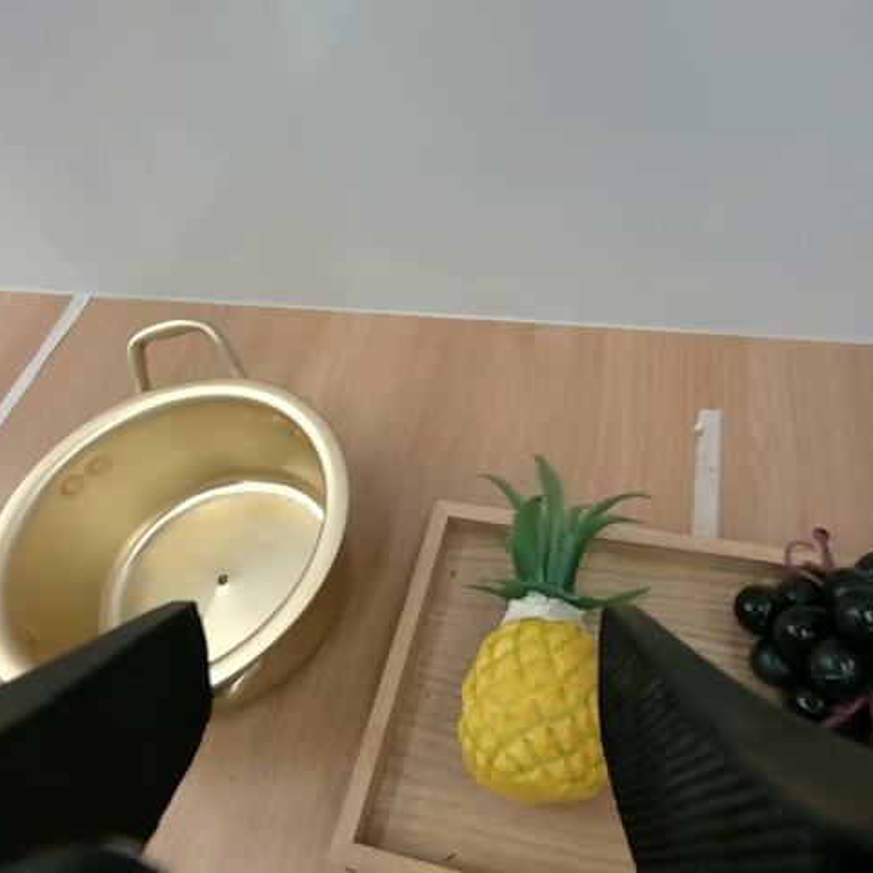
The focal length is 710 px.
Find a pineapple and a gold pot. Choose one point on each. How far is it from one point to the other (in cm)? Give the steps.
Pineapple: at (531, 737), depth ≈ 23.8 cm
Gold pot: at (199, 491), depth ≈ 38.6 cm
Difference across the image ≈ 18.7 cm
Depth difference = 38.6 - 23.8 = 14.8 cm
Straight-line distance = sqrt(difference across the image^2 + depth difference^2) = sqrt(18.7^2 + 14.8^2) = 23.8 cm
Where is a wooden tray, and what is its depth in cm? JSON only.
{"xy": [417, 817], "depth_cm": 28.0}
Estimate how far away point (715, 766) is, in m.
0.071
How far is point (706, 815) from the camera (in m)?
0.073
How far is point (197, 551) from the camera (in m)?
0.371
